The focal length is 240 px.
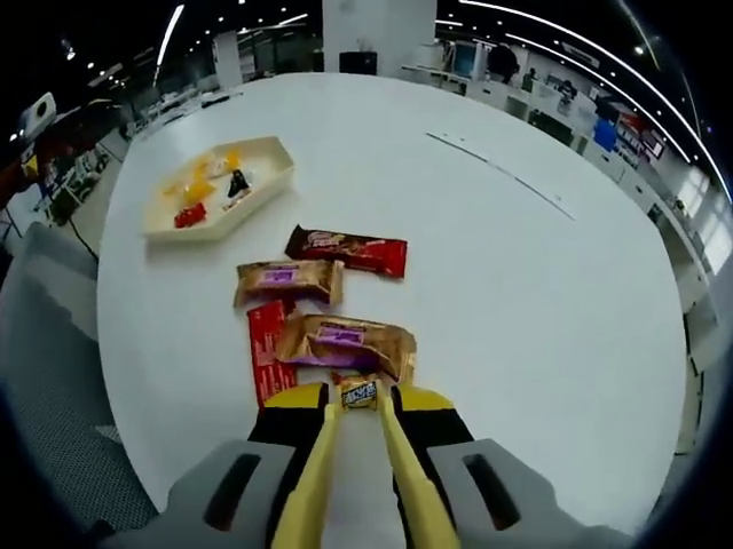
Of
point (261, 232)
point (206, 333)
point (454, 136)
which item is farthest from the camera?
point (454, 136)

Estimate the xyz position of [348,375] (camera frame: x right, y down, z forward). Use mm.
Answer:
(-8, 57, 136)

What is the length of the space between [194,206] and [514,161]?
503mm

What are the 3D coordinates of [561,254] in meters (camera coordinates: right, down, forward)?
(0.230, -0.029, 0.209)

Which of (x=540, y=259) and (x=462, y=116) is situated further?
(x=462, y=116)

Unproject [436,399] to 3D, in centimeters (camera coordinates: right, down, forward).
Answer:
(2.9, 4.7, 8.2)

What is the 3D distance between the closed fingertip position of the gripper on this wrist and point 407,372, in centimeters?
1.5

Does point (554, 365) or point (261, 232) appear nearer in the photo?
point (554, 365)

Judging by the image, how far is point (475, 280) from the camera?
0.609ft

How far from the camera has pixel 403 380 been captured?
0.130 m

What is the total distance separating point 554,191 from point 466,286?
1.014 ft

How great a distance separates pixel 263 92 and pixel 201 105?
36.8 centimetres

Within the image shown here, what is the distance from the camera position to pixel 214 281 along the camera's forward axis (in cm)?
18.2

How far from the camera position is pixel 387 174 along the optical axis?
277 millimetres

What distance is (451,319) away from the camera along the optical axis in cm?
16.5

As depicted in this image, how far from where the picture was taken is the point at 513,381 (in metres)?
0.135

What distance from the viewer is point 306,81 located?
826mm

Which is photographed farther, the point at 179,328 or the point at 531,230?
the point at 531,230

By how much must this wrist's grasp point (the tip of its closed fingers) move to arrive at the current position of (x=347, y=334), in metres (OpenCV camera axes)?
(-0.020, -0.023, 0.012)

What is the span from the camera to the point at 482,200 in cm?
25.4

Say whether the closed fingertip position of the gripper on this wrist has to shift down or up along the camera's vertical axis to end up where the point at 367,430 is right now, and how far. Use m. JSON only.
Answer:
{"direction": "down", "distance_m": 0.034}

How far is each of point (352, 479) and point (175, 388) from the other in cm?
13.9

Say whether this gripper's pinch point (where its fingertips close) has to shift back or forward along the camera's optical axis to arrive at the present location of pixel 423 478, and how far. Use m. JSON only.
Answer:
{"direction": "back", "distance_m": 0.085}

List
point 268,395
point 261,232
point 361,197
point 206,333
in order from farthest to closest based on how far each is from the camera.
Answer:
point 361,197
point 261,232
point 206,333
point 268,395

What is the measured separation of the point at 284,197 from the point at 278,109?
1.512 feet

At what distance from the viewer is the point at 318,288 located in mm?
160

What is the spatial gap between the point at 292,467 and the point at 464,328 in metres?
0.146
